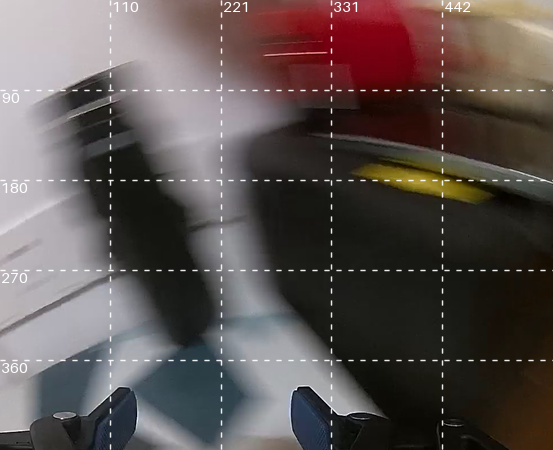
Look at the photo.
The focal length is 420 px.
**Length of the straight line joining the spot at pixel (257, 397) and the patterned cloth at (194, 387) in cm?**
4.1 cm.

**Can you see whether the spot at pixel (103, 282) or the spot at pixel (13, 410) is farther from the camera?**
The spot at pixel (103, 282).

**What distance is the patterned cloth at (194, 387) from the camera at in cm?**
24.6 cm.

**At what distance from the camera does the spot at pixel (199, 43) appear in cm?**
39.8 cm.

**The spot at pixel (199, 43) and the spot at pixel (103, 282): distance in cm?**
24.8 cm.

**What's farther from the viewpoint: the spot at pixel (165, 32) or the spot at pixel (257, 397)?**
The spot at pixel (165, 32).

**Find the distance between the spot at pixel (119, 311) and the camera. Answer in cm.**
32.6 cm.

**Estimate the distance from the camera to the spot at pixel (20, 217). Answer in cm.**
37.3 cm.

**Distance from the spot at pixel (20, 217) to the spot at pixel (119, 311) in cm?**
15.6 cm.

